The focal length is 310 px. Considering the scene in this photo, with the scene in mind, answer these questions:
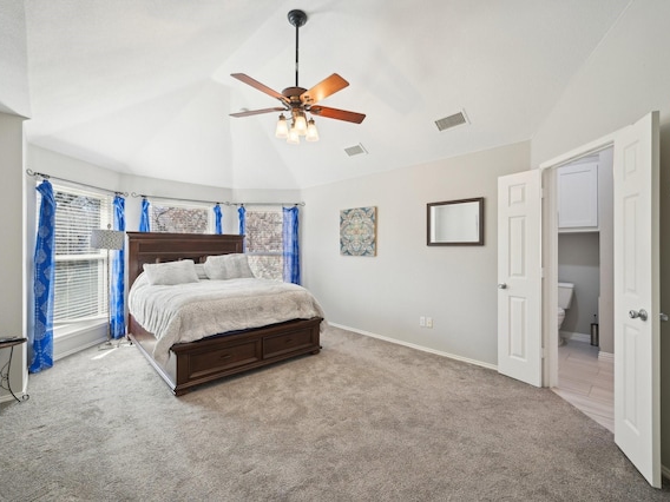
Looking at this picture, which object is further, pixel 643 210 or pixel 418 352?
pixel 418 352

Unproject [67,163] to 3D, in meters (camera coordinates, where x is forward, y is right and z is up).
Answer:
(3.95, -3.31, 1.09)

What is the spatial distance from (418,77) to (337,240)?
9.05ft

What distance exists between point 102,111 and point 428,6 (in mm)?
3372

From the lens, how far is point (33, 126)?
124 inches

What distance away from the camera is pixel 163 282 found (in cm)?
414

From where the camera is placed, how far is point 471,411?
2.45 metres

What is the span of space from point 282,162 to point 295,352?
3.14 meters

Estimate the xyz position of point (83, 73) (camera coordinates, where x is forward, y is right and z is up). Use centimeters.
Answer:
(248, -196, 138)

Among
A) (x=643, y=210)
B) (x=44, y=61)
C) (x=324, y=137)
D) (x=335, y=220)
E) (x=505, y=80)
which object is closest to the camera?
(x=643, y=210)

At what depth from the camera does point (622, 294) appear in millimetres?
1944

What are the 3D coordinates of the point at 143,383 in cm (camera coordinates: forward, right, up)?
(306, -185, -128)

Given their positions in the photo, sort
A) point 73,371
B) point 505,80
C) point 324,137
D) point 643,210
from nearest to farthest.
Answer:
point 643,210
point 505,80
point 73,371
point 324,137

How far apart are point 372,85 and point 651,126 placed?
228cm

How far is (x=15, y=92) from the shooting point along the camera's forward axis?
2369mm

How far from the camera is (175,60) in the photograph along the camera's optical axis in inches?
109

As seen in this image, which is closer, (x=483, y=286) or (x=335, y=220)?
(x=483, y=286)

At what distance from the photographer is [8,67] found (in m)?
2.09

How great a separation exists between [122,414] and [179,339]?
656 millimetres

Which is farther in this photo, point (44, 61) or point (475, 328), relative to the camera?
point (475, 328)

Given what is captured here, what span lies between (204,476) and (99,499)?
50 centimetres

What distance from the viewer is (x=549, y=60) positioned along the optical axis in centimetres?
246

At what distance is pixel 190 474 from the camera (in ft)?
5.96
